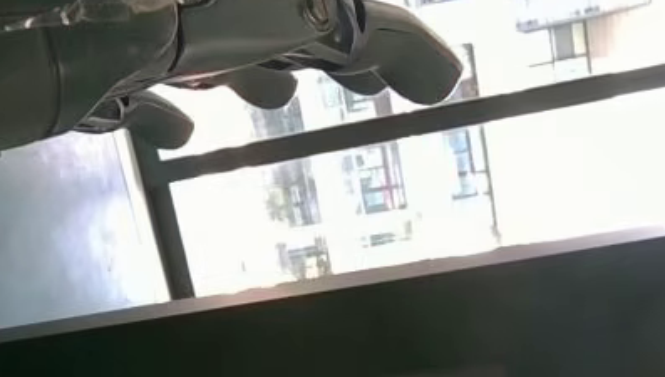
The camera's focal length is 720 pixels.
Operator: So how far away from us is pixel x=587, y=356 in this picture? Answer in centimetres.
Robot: 32.2 centimetres
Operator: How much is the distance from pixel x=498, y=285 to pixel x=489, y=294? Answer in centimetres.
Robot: 0.5 centimetres
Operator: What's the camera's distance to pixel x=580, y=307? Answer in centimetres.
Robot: 32.1 centimetres
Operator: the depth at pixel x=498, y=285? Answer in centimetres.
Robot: 32.4 centimetres
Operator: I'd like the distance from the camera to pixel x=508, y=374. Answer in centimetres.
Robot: 32.7 centimetres
